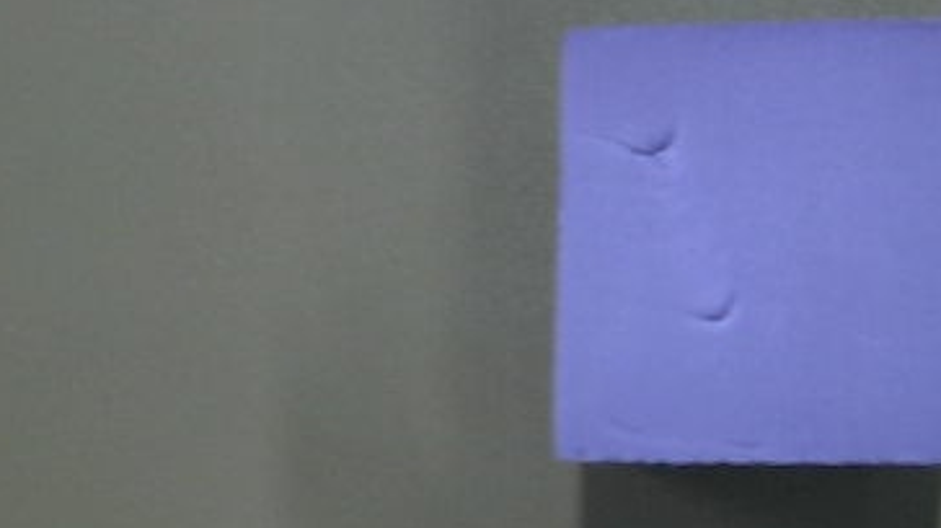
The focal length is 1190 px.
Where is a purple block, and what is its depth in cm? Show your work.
Location: (789, 265)
Edge pixels: (788, 24), (788, 462)
Apparent size = 462 - 24 = 438 px
Physical size ≈ 6.0 cm
Distance = focal length · physical size / apparent size = 1190 · 6.0 / 438 = 16.3 cm
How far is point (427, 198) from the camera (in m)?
0.23
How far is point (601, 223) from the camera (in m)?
0.16
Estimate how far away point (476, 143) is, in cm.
22.8
